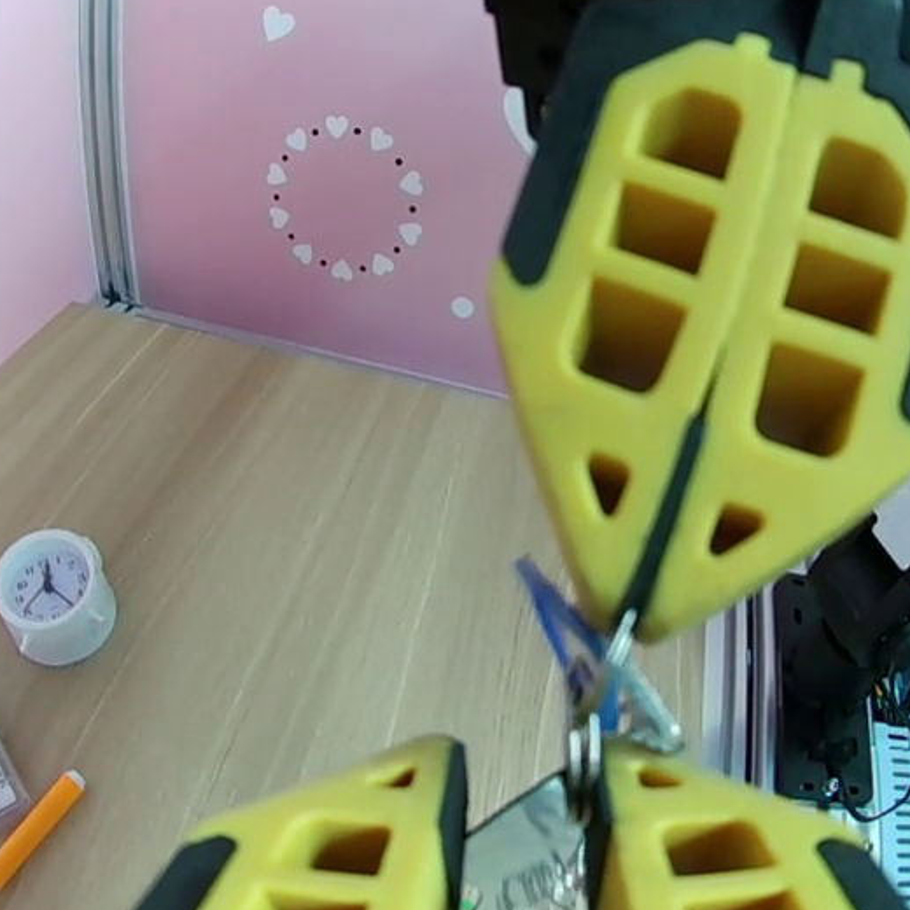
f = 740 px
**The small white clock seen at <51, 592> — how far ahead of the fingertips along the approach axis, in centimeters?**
About 23.5 cm along the axis.

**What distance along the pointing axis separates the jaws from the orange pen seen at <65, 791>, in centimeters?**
About 11.3 cm.

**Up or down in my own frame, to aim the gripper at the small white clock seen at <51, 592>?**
Move the gripper down.

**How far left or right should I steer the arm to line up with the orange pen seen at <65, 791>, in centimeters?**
It comes to 26.5 cm to the left.

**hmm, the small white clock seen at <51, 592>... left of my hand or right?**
That's left.

